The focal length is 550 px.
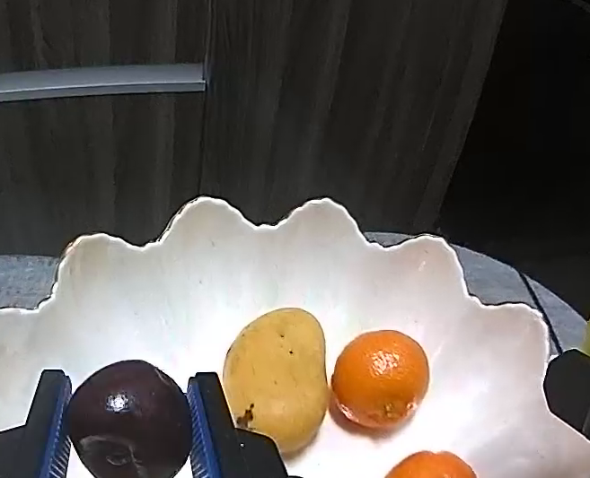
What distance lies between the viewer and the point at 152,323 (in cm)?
25.3

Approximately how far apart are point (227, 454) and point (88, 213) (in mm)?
715

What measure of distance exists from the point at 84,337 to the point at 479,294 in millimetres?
258

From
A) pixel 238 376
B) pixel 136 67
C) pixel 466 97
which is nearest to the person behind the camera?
pixel 238 376

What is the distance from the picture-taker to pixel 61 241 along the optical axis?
757 millimetres

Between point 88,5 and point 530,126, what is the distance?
569 millimetres

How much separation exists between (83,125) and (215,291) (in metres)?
0.467

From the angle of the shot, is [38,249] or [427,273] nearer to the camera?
[427,273]

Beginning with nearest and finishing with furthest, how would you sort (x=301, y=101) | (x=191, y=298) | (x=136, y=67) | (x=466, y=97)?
(x=191, y=298) → (x=136, y=67) → (x=301, y=101) → (x=466, y=97)

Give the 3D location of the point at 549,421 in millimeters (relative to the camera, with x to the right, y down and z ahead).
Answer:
(126, 82, 234)

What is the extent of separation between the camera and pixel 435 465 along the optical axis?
0.216 meters

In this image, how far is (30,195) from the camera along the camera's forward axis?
0.687m

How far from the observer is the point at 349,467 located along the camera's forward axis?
0.249 metres

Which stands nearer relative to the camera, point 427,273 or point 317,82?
point 427,273

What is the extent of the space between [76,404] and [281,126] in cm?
67.7

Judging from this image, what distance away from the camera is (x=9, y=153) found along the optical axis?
63.3 cm

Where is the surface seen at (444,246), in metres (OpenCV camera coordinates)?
(0.077, 0.003, 0.277)

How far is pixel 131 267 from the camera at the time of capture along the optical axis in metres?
0.247

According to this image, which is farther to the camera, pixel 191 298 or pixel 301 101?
pixel 301 101

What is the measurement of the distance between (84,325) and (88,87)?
46.9 cm

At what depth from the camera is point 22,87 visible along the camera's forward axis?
1.918ft

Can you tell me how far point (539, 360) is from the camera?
0.247 metres

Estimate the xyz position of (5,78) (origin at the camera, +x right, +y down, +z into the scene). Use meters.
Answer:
(-0.336, -0.199, 0.576)
